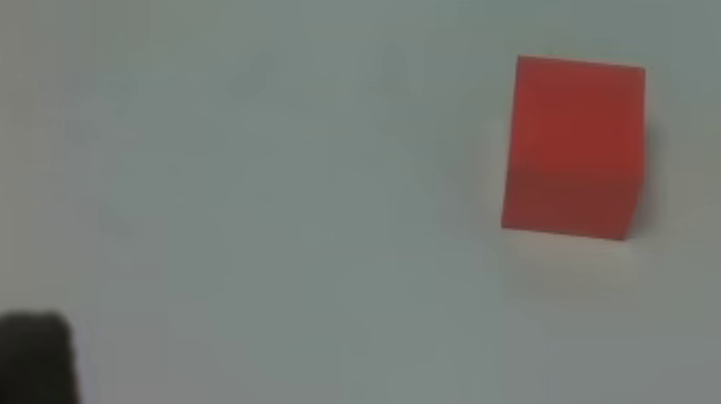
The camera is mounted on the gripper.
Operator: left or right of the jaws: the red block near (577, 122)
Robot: Right.
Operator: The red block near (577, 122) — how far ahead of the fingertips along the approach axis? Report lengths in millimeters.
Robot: About 242 mm.
